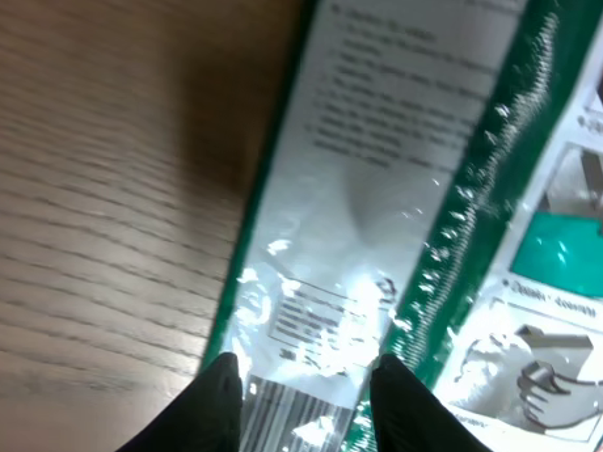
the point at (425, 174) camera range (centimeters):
11.9
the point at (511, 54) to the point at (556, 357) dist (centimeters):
8.7
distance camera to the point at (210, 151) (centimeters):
12.7
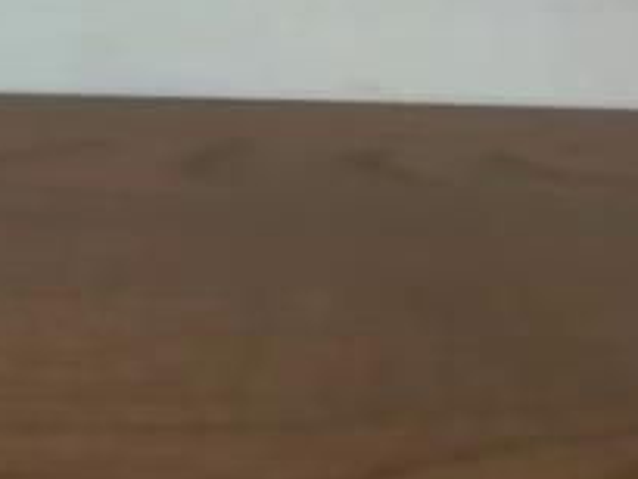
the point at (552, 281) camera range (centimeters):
45.7
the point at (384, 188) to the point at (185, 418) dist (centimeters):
20.3
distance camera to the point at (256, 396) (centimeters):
37.0
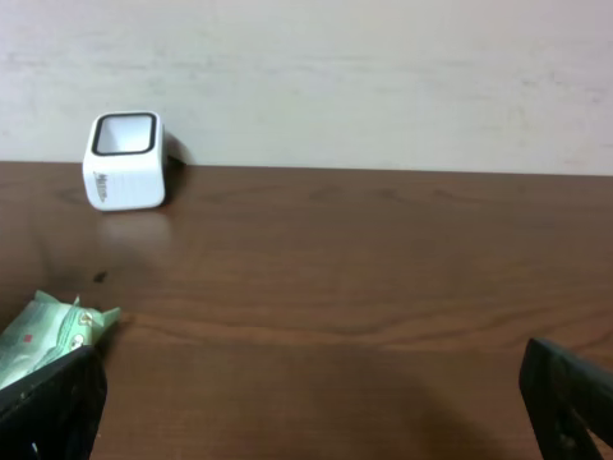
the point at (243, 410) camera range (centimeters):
26.7
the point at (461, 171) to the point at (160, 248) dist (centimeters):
42.0
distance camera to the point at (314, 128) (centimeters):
56.3
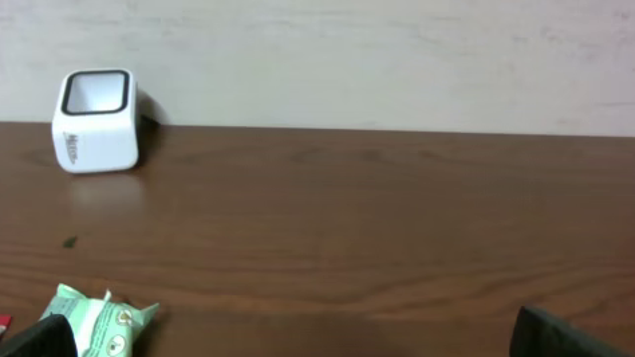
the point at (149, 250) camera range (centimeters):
36.8
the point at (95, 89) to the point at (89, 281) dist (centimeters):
26.8
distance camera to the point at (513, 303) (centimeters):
33.9
